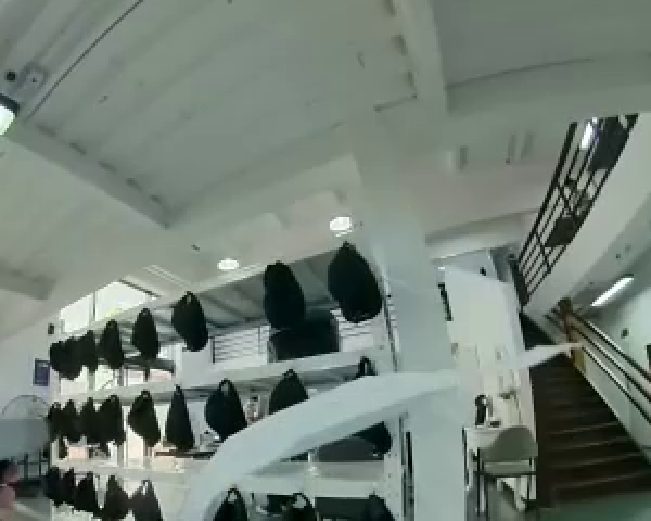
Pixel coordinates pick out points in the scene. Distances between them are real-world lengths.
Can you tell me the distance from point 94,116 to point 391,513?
223.1 centimetres

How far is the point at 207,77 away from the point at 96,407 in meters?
1.81

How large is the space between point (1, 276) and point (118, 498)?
2.78 m

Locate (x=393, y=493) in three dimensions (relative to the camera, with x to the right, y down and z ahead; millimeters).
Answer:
(256, 657, 860)

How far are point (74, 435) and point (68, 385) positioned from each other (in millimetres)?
372

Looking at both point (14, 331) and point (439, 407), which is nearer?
point (439, 407)

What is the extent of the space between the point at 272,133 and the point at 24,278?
2.87m

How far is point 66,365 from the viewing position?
4.616 ft

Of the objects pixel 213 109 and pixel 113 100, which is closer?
pixel 113 100

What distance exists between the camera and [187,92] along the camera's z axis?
163.1 cm

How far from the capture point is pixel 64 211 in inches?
78.47

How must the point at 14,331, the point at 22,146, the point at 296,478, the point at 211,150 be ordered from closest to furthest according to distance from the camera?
the point at 296,478 → the point at 22,146 → the point at 211,150 → the point at 14,331

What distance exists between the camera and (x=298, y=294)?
119.0 centimetres

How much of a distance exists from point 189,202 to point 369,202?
1289 mm

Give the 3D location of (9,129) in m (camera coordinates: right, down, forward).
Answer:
(-1.510, -0.848, 1.220)

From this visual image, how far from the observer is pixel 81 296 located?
2.58 meters

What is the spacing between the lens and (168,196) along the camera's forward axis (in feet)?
7.37

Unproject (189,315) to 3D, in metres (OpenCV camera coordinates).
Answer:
(-0.538, 0.209, 1.243)

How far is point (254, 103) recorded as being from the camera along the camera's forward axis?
1828 millimetres

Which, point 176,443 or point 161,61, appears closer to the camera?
point 176,443

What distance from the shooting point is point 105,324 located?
1.42 metres

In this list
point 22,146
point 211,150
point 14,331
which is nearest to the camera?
point 22,146

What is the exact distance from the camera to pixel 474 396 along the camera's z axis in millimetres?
4291
